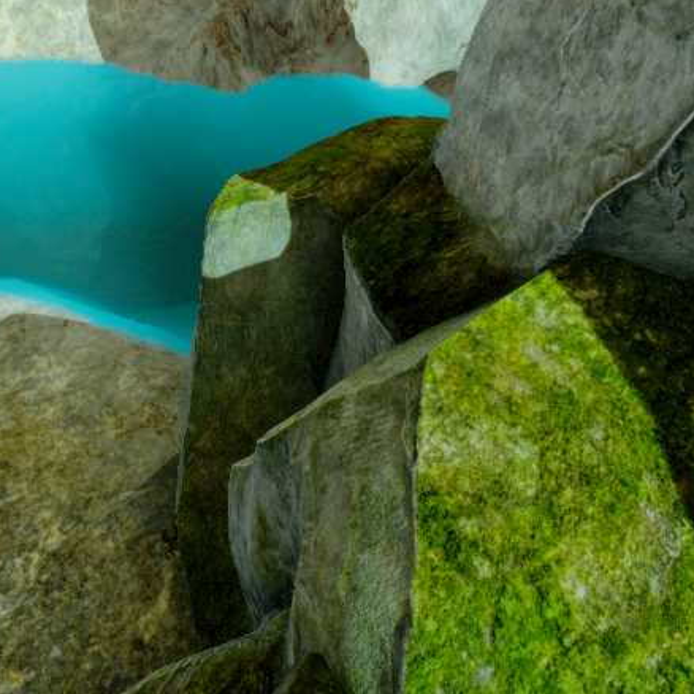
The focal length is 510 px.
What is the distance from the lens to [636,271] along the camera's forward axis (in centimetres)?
344

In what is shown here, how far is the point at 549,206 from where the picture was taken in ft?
12.3

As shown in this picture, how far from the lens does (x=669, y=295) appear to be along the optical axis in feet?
11.1

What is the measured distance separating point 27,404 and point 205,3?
16290mm

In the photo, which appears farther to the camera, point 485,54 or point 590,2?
point 485,54

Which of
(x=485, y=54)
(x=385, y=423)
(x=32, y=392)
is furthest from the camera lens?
(x=32, y=392)

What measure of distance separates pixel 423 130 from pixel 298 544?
5.72 m

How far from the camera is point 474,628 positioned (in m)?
2.43

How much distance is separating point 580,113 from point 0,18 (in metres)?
24.2

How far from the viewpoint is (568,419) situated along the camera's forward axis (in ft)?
9.68

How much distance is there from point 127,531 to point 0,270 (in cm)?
1393

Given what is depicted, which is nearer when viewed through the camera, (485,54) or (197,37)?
(485,54)

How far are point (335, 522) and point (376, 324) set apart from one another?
2104mm

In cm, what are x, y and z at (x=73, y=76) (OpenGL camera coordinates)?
(-1100, 1085, -1856)

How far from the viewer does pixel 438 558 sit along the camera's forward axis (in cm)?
255

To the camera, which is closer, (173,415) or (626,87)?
(626,87)

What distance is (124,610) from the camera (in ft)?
26.8

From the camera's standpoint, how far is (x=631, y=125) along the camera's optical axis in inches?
121

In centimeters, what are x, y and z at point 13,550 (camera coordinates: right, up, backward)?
(-577, -350, -838)

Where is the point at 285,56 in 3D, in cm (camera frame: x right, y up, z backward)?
(-246, 1146, -1907)

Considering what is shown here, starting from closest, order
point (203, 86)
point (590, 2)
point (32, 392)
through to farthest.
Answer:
point (590, 2), point (32, 392), point (203, 86)

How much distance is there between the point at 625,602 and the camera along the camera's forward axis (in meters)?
2.55

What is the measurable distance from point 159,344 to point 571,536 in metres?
10.4
